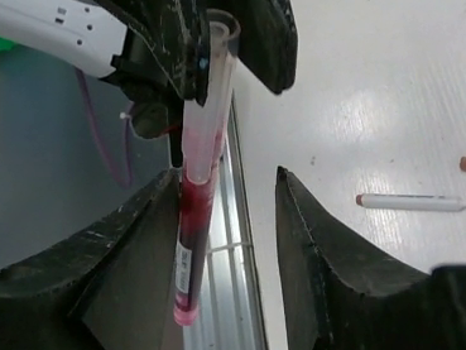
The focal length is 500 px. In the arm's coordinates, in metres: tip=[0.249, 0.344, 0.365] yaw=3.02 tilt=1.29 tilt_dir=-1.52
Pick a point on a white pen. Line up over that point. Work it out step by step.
White pen: at (369, 200)
Going straight down, the gripper lands at: (225, 180)
Gap right in the image ≈ -0.065 m, after correcting for the viewing angle (in raw pixels, the point is right of the landing spot)
Gap up in the image ≈ 0.064 m, after correcting for the viewing angle (in raw pixels, the point is below the landing spot)
Image right, in the arm's axes = (cos(yaw), sin(yaw)) = (cos(3.02), sin(3.02)) = (-0.993, 0.121)
Image up, in the arm's axes = (-sin(yaw), cos(yaw)) = (-0.121, -0.993)
Move = gap right × image right + gap up × image up = -0.065 × (-0.993, 0.121) + 0.064 × (-0.121, -0.993) = (0.057, -0.071) m
Goal = tip + move = (0.249, 0.344) + (0.057, -0.071) = (0.306, 0.273) m
Length of the move = √(0.057² + (-0.071)²) = 0.091 m
Lined up already (within 0.02 m)? 0.091 ≥ 0.02, so no
